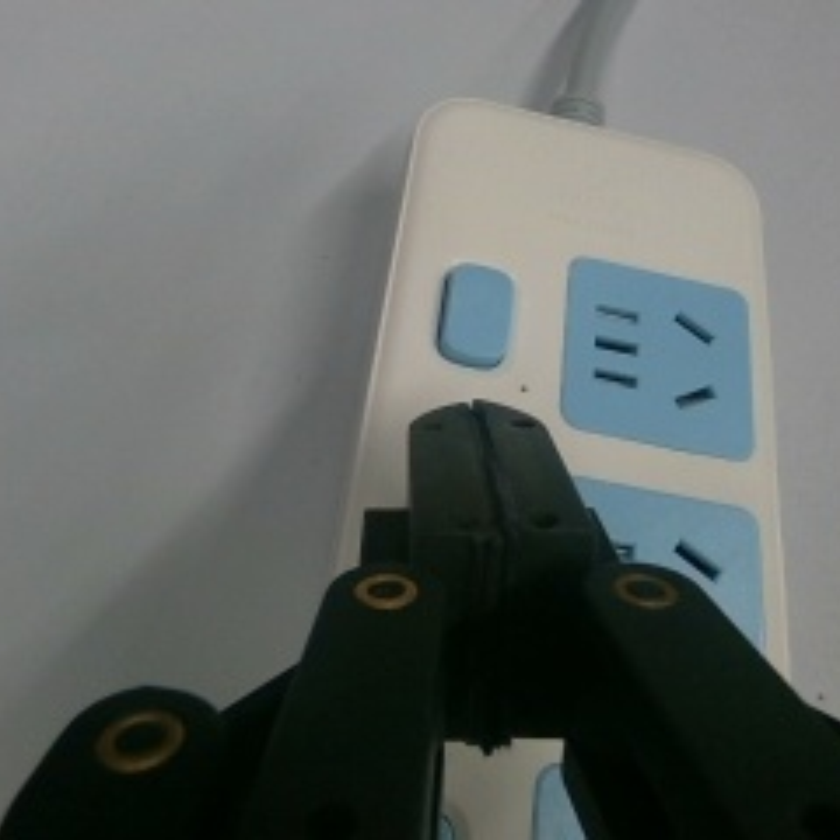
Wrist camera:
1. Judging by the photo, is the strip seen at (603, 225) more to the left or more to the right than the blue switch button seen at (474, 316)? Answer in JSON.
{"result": "right"}
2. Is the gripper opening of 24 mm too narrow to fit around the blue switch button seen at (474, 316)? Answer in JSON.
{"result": false}
